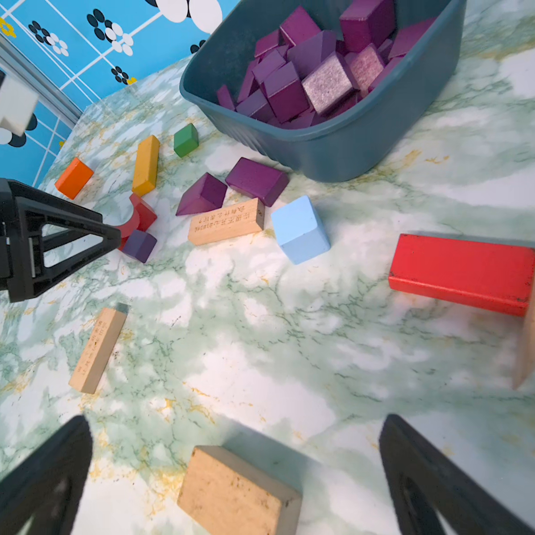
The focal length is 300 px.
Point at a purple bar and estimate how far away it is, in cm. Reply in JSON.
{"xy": [298, 28], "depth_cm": 30.4}
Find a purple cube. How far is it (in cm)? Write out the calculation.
Pixel: (360, 32)
Opposite edges: (341, 26), (395, 26)
Apparent size = 395 − 341 = 54 px
Physical size ≈ 4.4 cm
Depth = focal length × physical size / apparent size = 300 × 4.4 / 54 = 24.4 cm
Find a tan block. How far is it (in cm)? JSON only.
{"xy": [232, 498], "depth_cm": 15.1}
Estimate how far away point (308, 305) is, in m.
0.208
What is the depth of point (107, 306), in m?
0.322
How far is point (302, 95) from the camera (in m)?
0.257
